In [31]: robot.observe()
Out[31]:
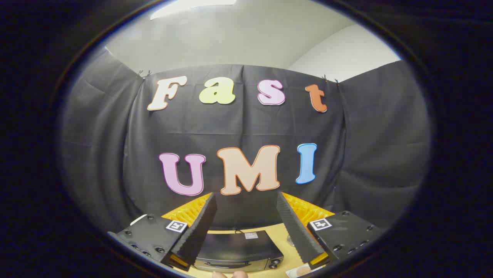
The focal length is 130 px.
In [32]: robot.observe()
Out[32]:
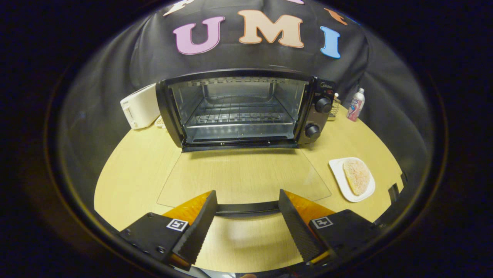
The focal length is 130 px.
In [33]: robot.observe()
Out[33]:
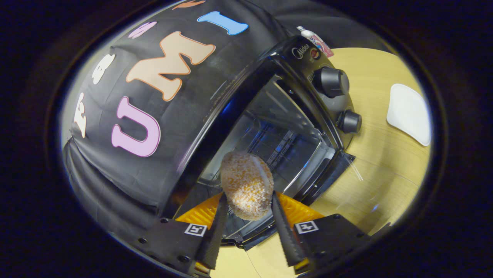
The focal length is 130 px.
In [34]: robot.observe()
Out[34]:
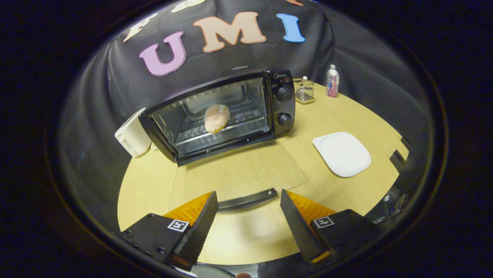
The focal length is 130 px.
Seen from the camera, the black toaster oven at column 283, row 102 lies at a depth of 25 centimetres.
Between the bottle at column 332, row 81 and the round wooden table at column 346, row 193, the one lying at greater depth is the bottle.
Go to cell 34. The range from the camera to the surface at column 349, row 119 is 35 centimetres.
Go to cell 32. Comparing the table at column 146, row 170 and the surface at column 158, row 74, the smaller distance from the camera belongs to the table at column 146, row 170.
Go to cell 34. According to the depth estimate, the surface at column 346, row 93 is 70 centimetres from the camera.
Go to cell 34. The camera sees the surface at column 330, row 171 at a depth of 23 centimetres.
